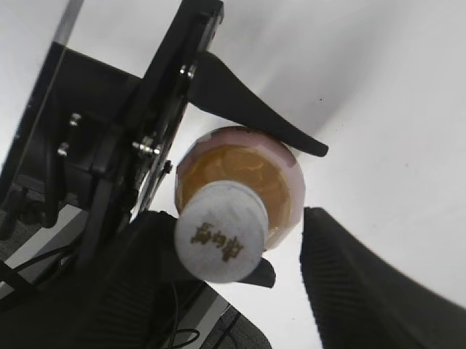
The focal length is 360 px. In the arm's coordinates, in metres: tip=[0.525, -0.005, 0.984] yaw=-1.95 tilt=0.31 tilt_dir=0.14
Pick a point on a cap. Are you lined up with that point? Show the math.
Cap: at (221, 231)
Where the gripper would land: (231, 236)
Offset right in the picture ≈ 0.000 m
Offset up in the picture ≈ 0.008 m
Picture right, in the arm's axes = (cos(yaw), sin(yaw)) = (cos(-1.95), sin(-1.95)) = (-0.370, -0.929)
Picture up, in the arm's axes = (-sin(yaw), cos(yaw)) = (0.929, -0.370)
Move = offset right × picture right + offset up × picture up = 0.000 × (-0.370, -0.929) + 0.008 × (0.929, -0.370) = (0.007, -0.003) m
Goal = tip + move = (0.525, -0.005) + (0.007, -0.003) = (0.532, -0.008) m
Distance to move = √(0.007² + (-0.003)²) = 0.008 m
Lined up (within 0.02 m)? 0.008 < 0.02, so yes
